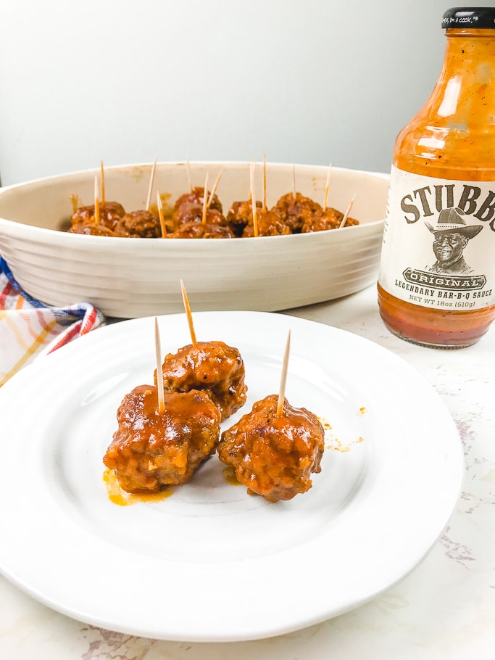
Prompt: Of the wooden toothpick at (159, 369) and the surface at (131, 330), which lies nearer to the camera?
Response: wooden toothpick at (159, 369)

Prompt: The surface at (298, 354) or the surface at (375, 547): which one is nearer the camera?
Response: surface at (375, 547)

Prompt: What's the camera depth reading for the meatball at (161, 439), in meters?
Response: 0.322

Prompt: How far into the scene is the surface at (493, 398), counting from the camera, in meters?
Response: 0.399

